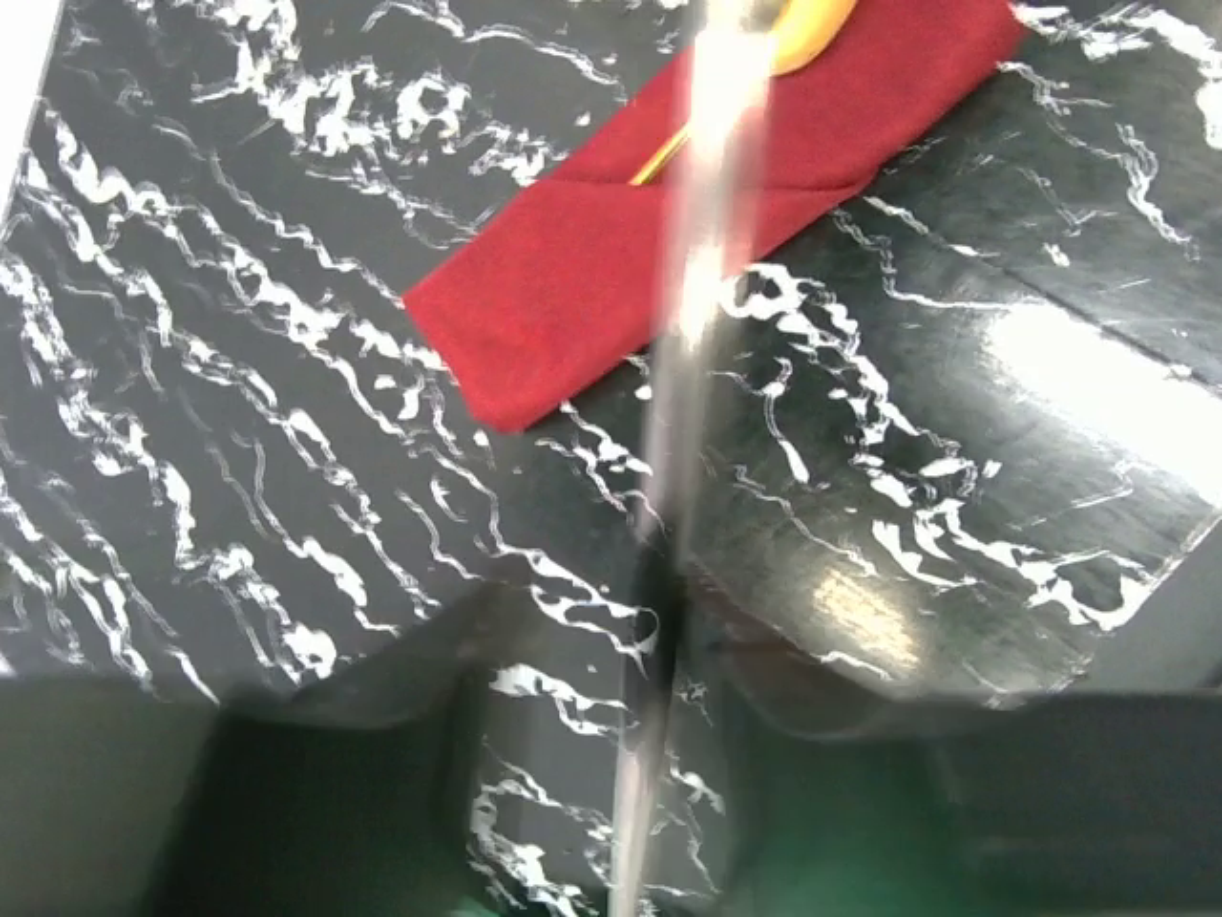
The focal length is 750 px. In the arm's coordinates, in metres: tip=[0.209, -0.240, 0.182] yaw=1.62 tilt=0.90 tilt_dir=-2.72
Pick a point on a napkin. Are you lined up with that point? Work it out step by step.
Napkin: pixel (545, 300)
Where the gripper would land, going straight down: (786, 497)
Gap right in the picture ≈ -0.101 m
Gap up in the picture ≈ 0.082 m
Picture right, in the arm's axes = (cos(yaw), sin(yaw)) = (cos(1.62), sin(1.62)) = (-0.049, 0.999)
Picture up, in the arm's axes = (-sin(yaw), cos(yaw)) = (-0.999, -0.049)
Move = gap right * picture right + gap up * picture up = -0.101 * (-0.049, 0.999) + 0.082 * (-0.999, -0.049) = (-0.077, -0.105) m
New position = tip + move = (0.209, -0.240) + (-0.077, -0.105) = (0.132, -0.345) m
Length of the move = sqrt((-0.077)^2 + (-0.105)^2) = 0.130 m
Lined up (within 0.02 m)? 0.130 >= 0.02, so no
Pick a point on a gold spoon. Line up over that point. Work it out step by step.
Gold spoon: pixel (804, 29)
Where the gripper would land, going straight down: (786, 497)
Gap right in the picture ≈ 0.010 m
Gap up in the picture ≈ 0.173 m
Picture right, in the arm's axes = (cos(yaw), sin(yaw)) = (cos(1.62), sin(1.62)) = (-0.049, 0.999)
Picture up, in the arm's axes = (-sin(yaw), cos(yaw)) = (-0.999, -0.049)
Move = gap right * picture right + gap up * picture up = 0.010 * (-0.049, 0.999) + 0.173 * (-0.999, -0.049) = (-0.173, 0.002) m
New position = tip + move = (0.209, -0.240) + (-0.173, 0.002) = (0.036, -0.238) m
Length of the move = sqrt((-0.173)^2 + 0.002^2) = 0.173 m
Lined up to begin with (within 0.02 m)? 0.173 >= 0.02, so no
